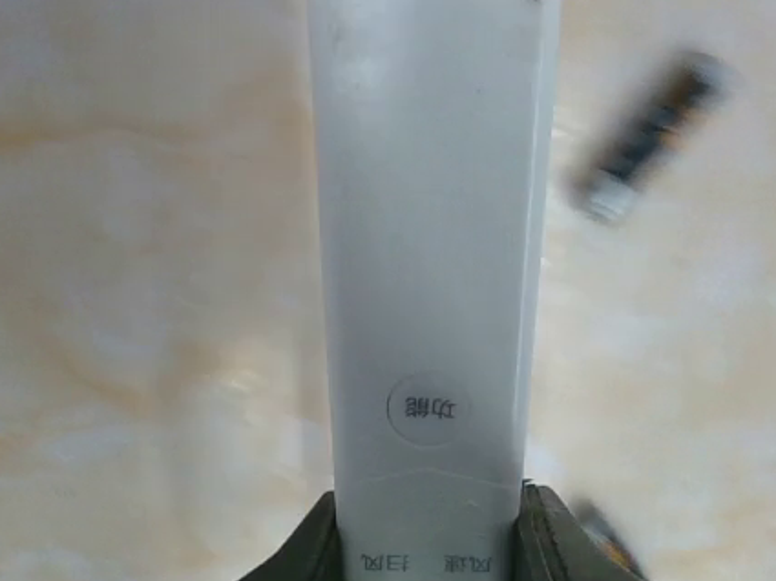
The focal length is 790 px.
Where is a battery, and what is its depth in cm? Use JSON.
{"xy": [689, 94], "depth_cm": 18.6}
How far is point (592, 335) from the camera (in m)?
0.210
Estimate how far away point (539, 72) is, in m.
0.092
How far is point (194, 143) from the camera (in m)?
0.161
